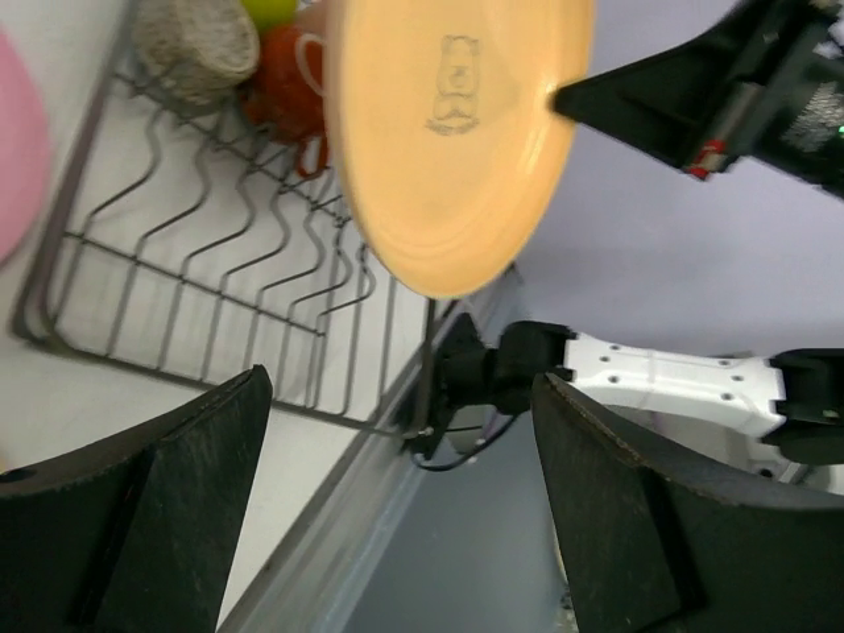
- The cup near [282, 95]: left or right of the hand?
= left
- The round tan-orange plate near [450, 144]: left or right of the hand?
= right
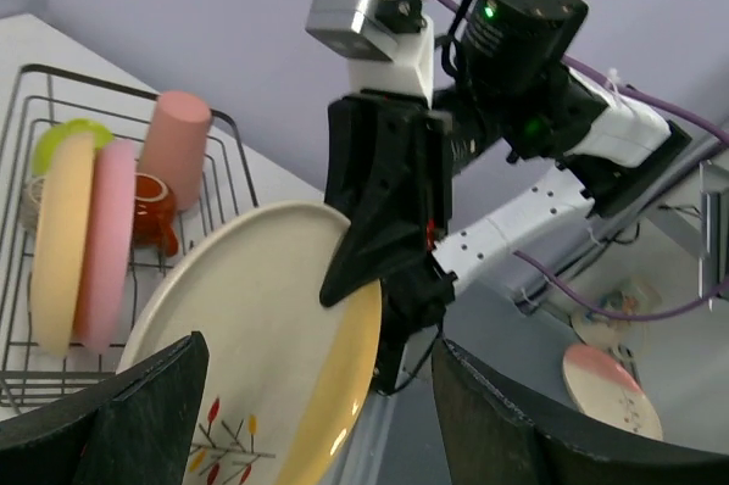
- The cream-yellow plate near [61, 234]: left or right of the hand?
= left
